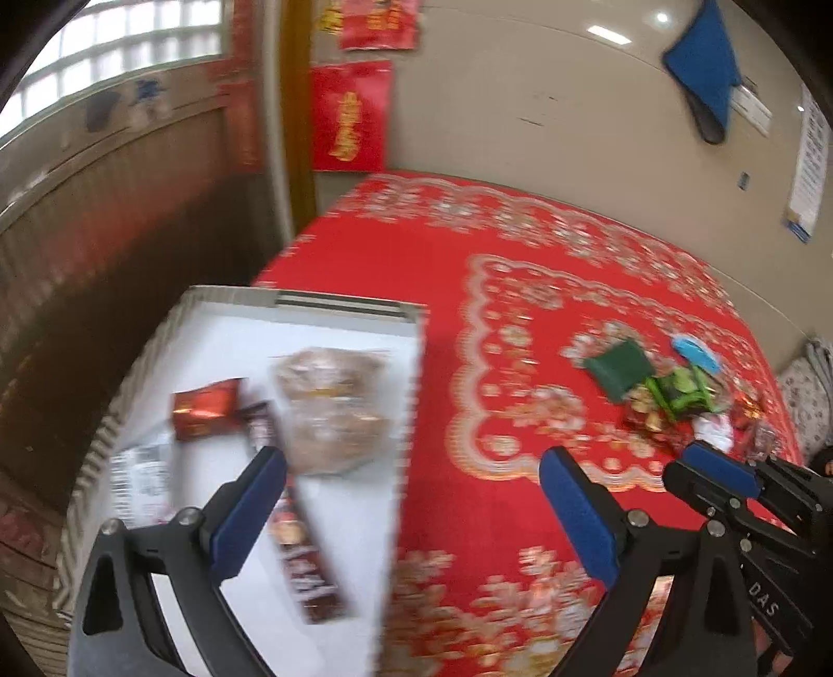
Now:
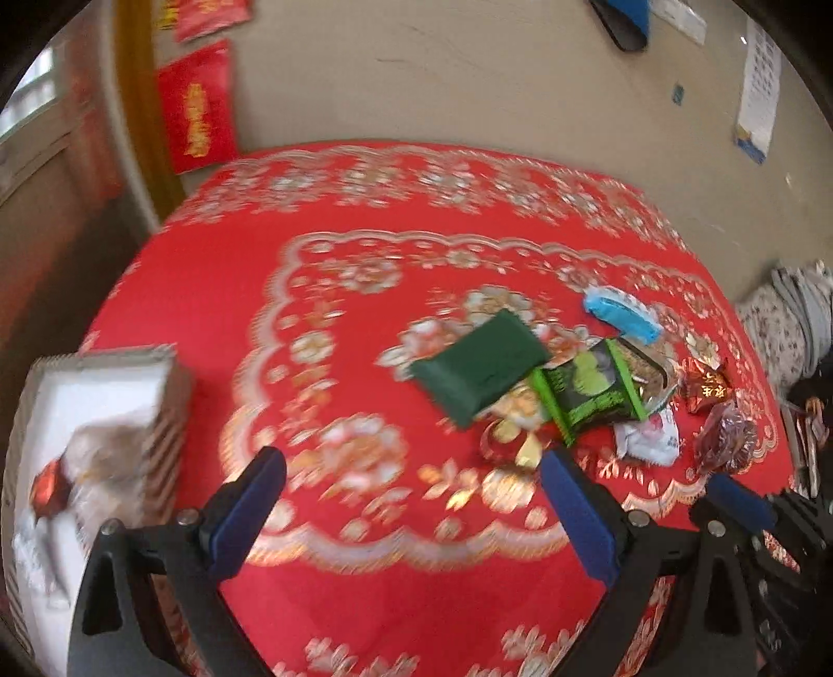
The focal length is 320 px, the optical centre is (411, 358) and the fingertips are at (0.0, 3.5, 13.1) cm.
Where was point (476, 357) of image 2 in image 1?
[620, 361]
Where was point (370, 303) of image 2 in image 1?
[548, 316]
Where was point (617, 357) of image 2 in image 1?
[697, 374]
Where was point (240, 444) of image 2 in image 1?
[471, 391]
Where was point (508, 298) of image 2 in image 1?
[629, 331]
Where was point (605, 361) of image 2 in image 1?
[691, 374]
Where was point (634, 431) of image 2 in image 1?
[706, 422]
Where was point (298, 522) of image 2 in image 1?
[521, 449]
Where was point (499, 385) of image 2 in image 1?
[633, 380]
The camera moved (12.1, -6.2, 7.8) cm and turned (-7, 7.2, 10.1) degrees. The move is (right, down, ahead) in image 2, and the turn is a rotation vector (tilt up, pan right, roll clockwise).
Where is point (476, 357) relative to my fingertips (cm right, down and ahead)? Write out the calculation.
Match in image 1: (620, 361)
Lens distortion: too large to triangulate
Depth by eye ≈ 20.8 cm
Right of the camera = (x − centre x) × depth ÷ focal length = (476 − 411) × 20.8 ÷ 320 = 4.2 cm
Down from the camera = (y − centre y) × depth ÷ focal length = (357 − 358) × 20.8 ÷ 320 = -0.1 cm
From the fingertips = (right, down, depth) − fingertips = (4.2, -0.1, 20.8) − (0.0, 3.5, 13.1) = (4.2, -3.6, 7.7) cm
Between the fingers? no
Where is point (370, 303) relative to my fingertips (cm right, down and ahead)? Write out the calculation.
Match in image 1: (548, 316)
Lens distortion: too large to triangulate
Depth by eye ≈ 24.0 cm
Right of the camera = (x − centre x) × depth ÷ focal length = (370 − 411) × 24.0 ÷ 320 = -3.1 cm
Down from the camera = (y − centre y) × depth ÷ focal length = (303 − 358) × 24.0 ÷ 320 = -4.1 cm
From the fingertips = (right, down, depth) − fingertips = (-3.1, -4.1, 24.0) − (0.0, 3.5, 13.1) = (-3.1, -7.6, 10.9) cm
Between the fingers? no
